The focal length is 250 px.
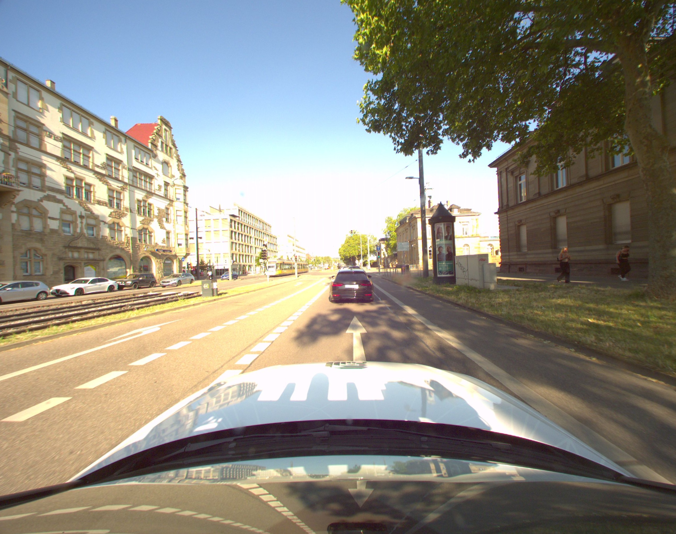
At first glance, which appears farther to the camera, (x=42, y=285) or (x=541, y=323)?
(x=42, y=285)

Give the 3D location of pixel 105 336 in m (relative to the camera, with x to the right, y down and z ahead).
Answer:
(-5.46, 1.61, 5.82)

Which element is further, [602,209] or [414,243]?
[414,243]

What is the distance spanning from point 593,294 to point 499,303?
9.40 feet

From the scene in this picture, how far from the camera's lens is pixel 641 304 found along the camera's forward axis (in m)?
6.12

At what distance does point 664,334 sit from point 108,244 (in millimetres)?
39726

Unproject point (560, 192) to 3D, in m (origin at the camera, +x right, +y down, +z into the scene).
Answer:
(13.83, -4.59, 16.05)

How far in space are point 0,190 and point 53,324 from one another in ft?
68.9

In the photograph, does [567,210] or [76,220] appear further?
[76,220]

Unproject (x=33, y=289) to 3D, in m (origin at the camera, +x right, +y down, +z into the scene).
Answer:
(-21.67, 1.66, 17.74)

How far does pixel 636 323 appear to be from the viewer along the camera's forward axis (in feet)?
16.0

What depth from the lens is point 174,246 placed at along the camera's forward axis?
128ft

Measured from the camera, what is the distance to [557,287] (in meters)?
9.78

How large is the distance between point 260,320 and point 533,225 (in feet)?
66.9

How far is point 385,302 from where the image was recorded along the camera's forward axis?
1031cm

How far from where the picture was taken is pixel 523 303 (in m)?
7.59

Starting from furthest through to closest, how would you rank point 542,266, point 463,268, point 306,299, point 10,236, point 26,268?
point 26,268
point 10,236
point 542,266
point 463,268
point 306,299

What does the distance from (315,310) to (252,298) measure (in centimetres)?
498

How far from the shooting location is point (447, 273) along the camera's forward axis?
16.1 meters

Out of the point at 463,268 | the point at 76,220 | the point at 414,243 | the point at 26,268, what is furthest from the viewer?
the point at 414,243

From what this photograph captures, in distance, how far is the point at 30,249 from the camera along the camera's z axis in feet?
70.3

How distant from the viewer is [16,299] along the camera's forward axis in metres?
16.6

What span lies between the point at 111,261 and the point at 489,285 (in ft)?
125
